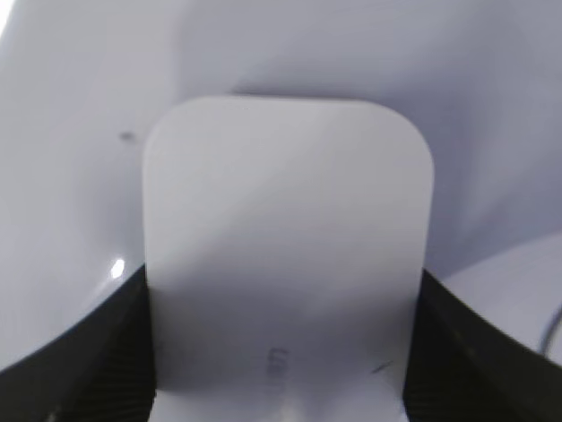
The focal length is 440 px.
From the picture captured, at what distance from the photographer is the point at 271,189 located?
3.47 inches

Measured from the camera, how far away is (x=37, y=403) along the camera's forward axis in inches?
2.44

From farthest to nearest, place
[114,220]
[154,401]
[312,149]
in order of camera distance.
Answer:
[114,220] > [154,401] > [312,149]

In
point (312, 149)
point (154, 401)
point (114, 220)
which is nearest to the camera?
point (312, 149)

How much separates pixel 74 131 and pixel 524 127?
0.12 metres

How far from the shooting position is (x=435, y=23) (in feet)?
0.34

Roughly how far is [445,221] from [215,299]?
6.6 cm

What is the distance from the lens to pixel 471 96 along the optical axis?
0.11 metres

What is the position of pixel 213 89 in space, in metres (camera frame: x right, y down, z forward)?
(-0.017, -0.031, 0.112)

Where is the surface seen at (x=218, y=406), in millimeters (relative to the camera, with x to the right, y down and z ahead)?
(-15, 47, 108)

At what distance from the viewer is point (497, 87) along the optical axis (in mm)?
107

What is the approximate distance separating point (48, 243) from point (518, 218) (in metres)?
0.13

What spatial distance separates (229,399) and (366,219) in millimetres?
55

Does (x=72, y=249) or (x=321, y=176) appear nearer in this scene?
(x=321, y=176)

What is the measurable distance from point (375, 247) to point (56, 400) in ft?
0.20

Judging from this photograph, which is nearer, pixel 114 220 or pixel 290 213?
pixel 290 213

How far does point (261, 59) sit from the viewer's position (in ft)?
0.36

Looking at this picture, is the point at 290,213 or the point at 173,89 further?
the point at 173,89

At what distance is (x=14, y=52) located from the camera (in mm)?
112

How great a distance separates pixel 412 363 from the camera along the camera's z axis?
9.9 cm

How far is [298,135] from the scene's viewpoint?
0.278 ft

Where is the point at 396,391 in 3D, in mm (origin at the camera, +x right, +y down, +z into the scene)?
(26, 41, 102)

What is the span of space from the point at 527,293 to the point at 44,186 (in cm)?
14.1
